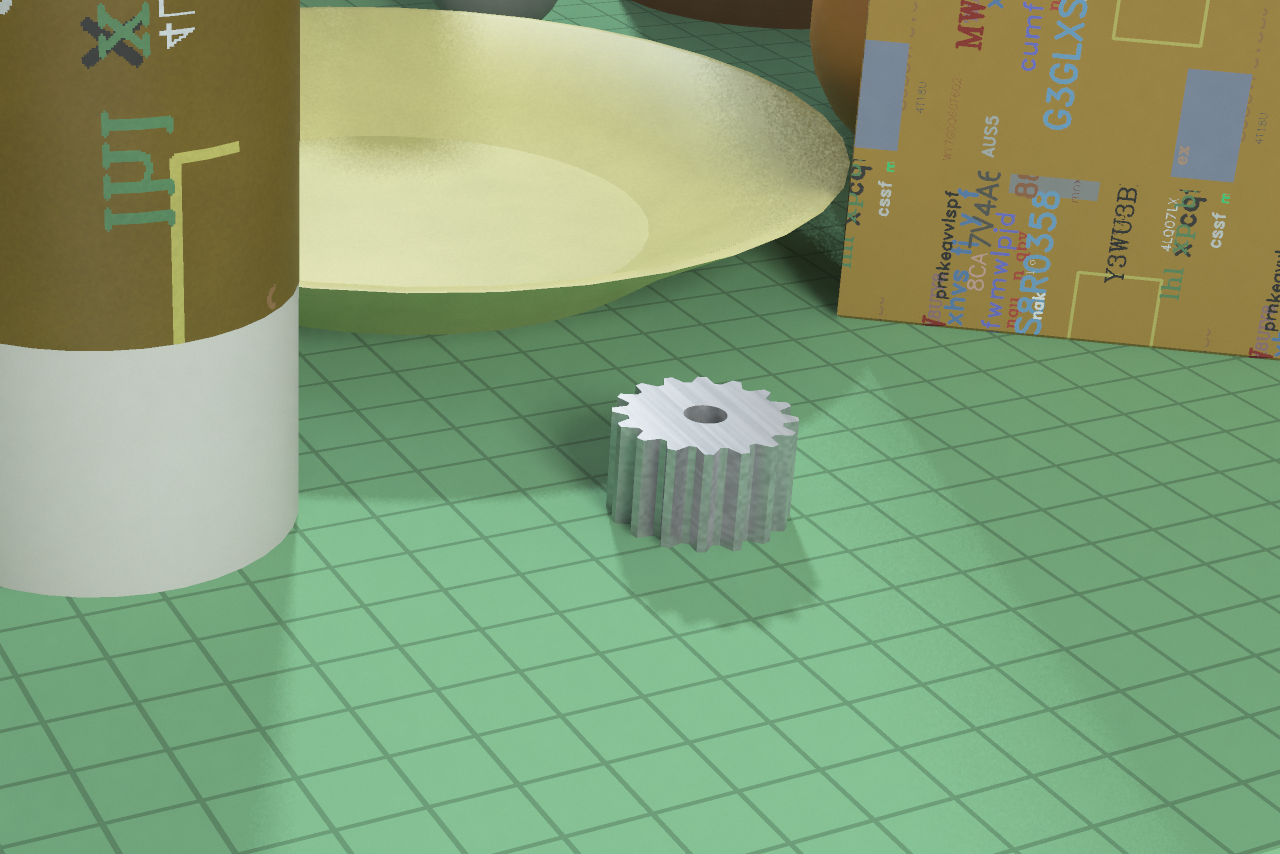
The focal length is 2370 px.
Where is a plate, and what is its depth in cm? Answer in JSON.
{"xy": [530, 168], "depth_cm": 53.4}
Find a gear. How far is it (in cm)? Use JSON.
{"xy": [701, 463], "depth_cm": 37.3}
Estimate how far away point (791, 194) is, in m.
0.482
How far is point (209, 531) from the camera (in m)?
0.357
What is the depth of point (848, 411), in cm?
43.3
